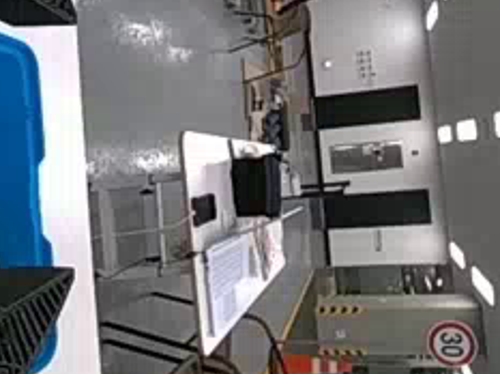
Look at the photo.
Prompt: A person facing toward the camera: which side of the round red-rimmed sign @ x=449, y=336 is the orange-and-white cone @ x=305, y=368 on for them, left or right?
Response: right

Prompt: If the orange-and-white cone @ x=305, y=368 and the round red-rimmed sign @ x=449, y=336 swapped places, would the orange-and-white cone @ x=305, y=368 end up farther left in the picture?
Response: no

